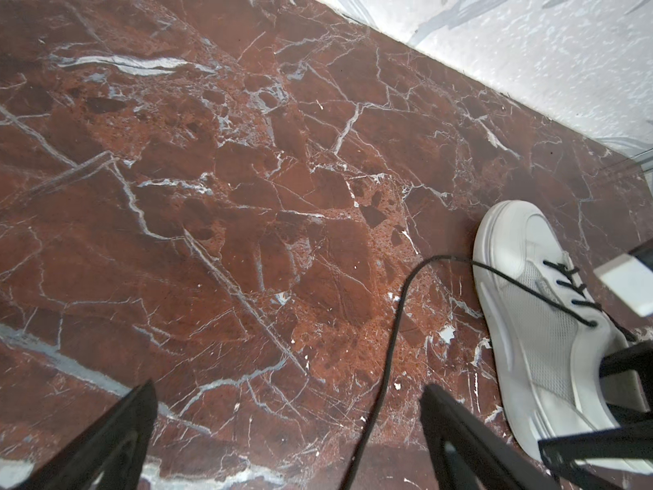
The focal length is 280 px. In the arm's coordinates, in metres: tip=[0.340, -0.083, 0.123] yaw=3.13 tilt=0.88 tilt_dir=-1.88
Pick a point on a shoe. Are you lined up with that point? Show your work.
Shoe: pixel (550, 351)
Going straight down, the gripper lands at: (228, 378)
Offset right in the picture ≈ 0.277 m
Offset up in the picture ≈ 0.015 m
Picture right, in the arm's axes = (cos(yaw), sin(yaw)) = (cos(3.13), sin(3.13)) = (-1.000, 0.012)
Picture up, in the arm's axes = (-sin(yaw), cos(yaw)) = (-0.012, -1.000)
Move = offset right * picture right + offset up * picture up = 0.277 * (-1.000, 0.012) + 0.015 * (-0.012, -1.000) = (-0.277, -0.012) m
Goal = tip + move = (0.340, -0.083) + (-0.277, -0.012) = (0.063, -0.095) m
Length of the move = sqrt((-0.277)^2 + (-0.012)^2) = 0.277 m
Lined up (within 0.02 m)? 0.277 >= 0.02, so no
